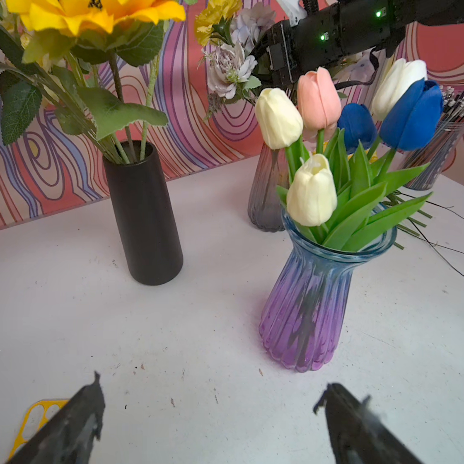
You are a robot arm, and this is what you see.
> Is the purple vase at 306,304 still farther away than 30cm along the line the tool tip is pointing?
no
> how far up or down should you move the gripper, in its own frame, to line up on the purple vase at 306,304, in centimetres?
Move 10.2cm down.
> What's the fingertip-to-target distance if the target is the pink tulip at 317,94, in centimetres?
22.5cm.
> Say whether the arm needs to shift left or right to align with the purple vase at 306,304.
I'm going with right.
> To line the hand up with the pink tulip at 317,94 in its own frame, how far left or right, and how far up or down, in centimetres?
Shift 8.6cm right and 8.8cm up.
